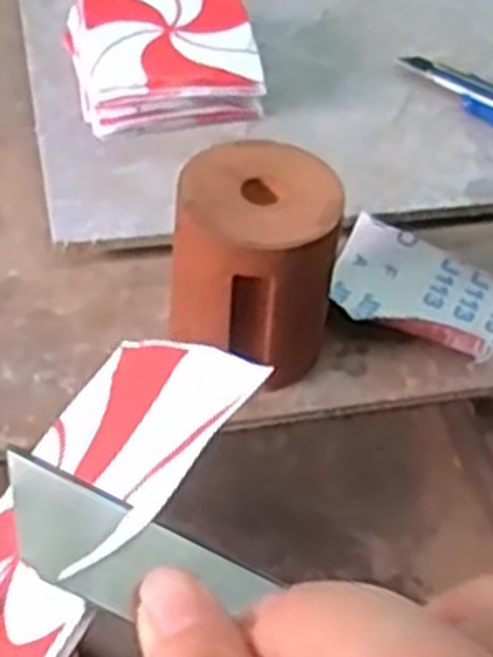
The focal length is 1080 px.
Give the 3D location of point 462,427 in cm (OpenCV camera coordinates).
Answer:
(25.1, 11.3, 128.7)

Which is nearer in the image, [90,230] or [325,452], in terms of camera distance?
[90,230]

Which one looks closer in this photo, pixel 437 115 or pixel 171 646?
pixel 171 646

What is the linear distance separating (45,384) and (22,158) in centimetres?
17.3

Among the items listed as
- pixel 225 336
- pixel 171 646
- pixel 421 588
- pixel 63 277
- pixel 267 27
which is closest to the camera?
pixel 171 646

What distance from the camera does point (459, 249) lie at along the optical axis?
24.65 inches

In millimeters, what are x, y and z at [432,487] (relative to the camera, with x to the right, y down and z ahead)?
(216, 183, 1294)

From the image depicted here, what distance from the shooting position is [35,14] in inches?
28.41

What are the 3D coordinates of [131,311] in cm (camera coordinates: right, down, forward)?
(-6.1, -0.9, 57.3)

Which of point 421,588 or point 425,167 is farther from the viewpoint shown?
point 421,588

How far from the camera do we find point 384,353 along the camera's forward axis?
56.9 cm

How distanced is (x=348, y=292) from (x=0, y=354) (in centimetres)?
19.0

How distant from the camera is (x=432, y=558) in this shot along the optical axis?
1.26 metres

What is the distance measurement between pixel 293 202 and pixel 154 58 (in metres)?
0.19

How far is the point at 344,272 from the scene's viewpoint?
60.3 centimetres

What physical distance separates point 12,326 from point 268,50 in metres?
0.27

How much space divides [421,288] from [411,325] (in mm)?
50

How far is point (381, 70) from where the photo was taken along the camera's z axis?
70.1cm

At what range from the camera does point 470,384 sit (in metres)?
0.56

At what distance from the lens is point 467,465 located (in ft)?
4.18

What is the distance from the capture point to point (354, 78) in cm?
69.4

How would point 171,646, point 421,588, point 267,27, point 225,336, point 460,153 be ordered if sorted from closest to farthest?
point 171,646 → point 225,336 → point 460,153 → point 267,27 → point 421,588

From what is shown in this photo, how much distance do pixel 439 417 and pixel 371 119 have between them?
691mm
